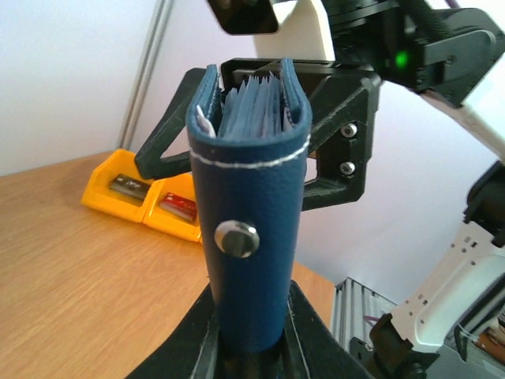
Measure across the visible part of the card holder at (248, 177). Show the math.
Real span ≈ 1.7 cm
Opposite edges: (198, 212), (301, 202)
Apparent span = sqrt((301 - 198)^2 + (212 - 202)^2) = 103 px
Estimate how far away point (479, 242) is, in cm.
38.2
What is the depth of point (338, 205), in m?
0.77
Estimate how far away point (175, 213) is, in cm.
72.2
